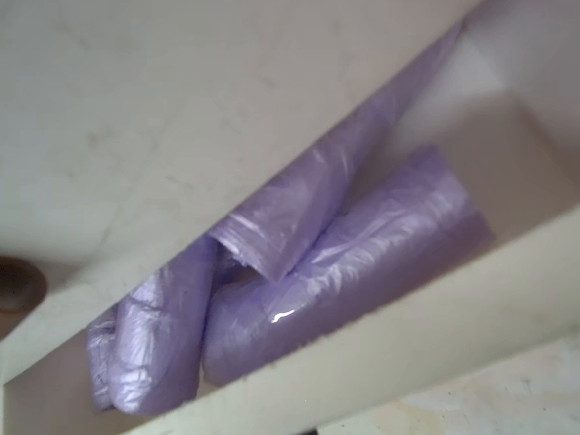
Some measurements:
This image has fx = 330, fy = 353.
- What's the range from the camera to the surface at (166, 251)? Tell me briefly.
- Around 9.0 centimetres.
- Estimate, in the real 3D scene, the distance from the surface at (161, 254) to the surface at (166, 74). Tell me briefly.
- Around 5.1 centimetres, point to point.
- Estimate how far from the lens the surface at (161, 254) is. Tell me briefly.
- The camera is 9.1 centimetres from the surface at (161, 254).
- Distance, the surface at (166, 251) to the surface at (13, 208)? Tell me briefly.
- That's roughly 3.5 centimetres.
